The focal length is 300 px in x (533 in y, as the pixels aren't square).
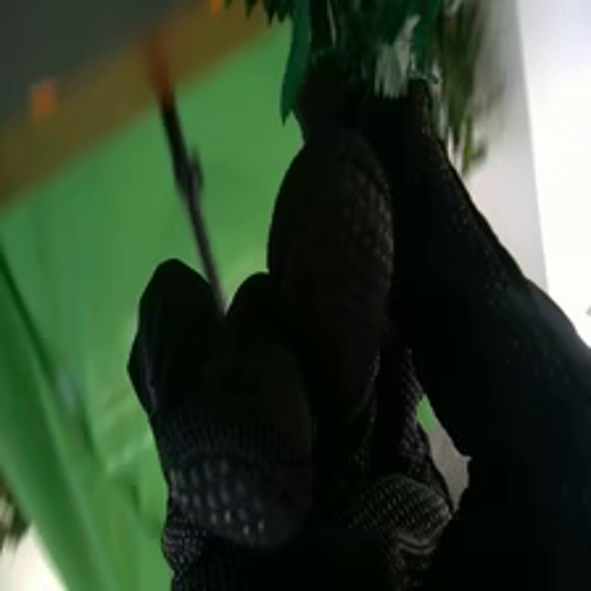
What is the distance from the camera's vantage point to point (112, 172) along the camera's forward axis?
1.142 meters

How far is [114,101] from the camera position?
303 millimetres

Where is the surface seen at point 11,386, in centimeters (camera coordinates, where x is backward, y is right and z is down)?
(-112.6, -109.0, 20.0)

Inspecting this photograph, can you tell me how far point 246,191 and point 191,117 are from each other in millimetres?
260

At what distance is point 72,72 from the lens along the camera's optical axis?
231mm

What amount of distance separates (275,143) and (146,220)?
0.545 meters

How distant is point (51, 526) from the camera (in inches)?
47.50

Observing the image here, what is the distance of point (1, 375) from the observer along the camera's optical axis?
111.4 centimetres

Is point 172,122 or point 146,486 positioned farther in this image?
point 146,486

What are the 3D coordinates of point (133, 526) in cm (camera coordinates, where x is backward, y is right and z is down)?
(-130.7, -73.0, 58.0)

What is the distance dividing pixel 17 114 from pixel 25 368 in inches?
49.05

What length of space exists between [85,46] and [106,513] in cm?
139.8

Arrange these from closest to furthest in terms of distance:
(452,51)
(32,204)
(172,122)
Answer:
(172,122), (32,204), (452,51)

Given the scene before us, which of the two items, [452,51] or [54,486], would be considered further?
[452,51]

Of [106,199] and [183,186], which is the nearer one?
[183,186]

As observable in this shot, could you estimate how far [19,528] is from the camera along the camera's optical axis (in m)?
2.458

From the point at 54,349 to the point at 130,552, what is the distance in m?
0.588

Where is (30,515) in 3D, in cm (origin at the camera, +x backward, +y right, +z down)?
(-117.9, -106.7, 49.9)

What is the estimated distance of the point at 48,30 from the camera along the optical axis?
7.46 inches

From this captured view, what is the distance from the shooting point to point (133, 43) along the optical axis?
248 mm

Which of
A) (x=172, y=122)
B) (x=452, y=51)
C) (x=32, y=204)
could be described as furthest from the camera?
(x=452, y=51)

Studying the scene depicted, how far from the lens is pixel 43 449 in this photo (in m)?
1.176

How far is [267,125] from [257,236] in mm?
254
